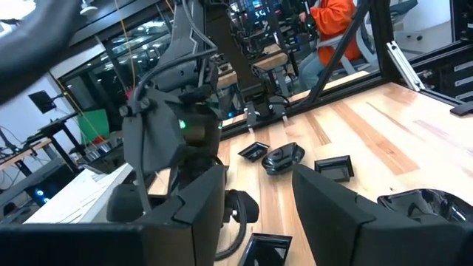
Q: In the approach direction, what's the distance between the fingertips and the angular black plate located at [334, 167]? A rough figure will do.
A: 11 in
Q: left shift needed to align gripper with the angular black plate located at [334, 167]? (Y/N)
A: N
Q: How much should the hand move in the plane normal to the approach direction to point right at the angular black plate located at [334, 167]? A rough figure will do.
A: right: 6 in; down: 6 in
